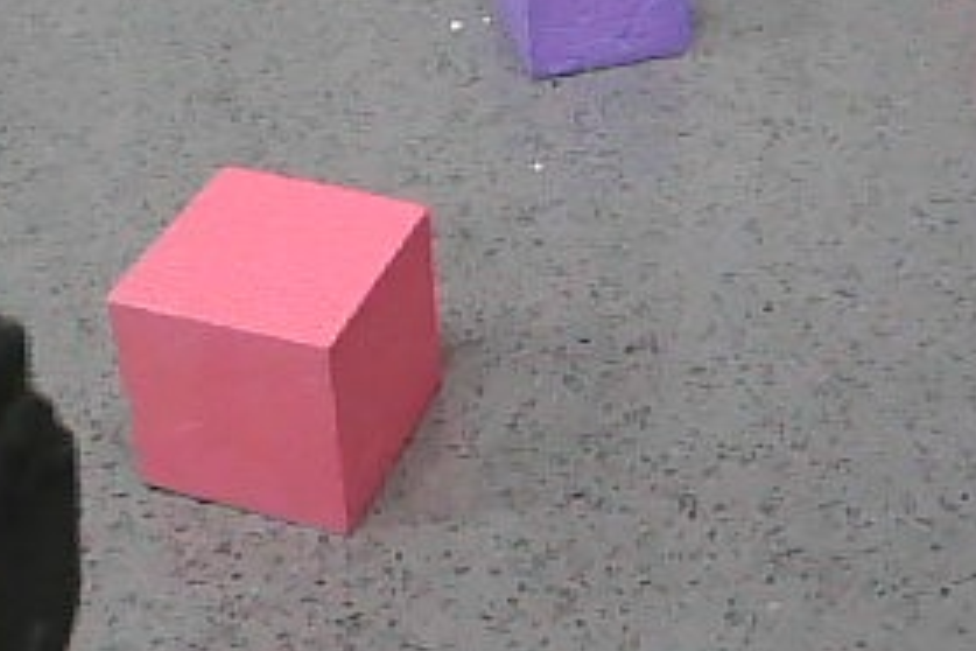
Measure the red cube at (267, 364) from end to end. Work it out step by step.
Real size ≈ 8.3 cm
Opposite edges: (235, 507), (310, 183)
Apparent size = √((310 - 235)² + (507 - 183)²) = 333 px
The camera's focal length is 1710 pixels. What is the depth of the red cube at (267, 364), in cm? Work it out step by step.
Depth = focal length · real size / apparent size = 1710 · 8.3 / 333 = 42.6 cm
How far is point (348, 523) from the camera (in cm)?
42.6
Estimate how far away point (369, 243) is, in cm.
43.0
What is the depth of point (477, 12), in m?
0.661
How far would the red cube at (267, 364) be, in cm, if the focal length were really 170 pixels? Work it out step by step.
Depth = focal length · real size / apparent size = 170 · 8.3 / 333 = 4.2 cm
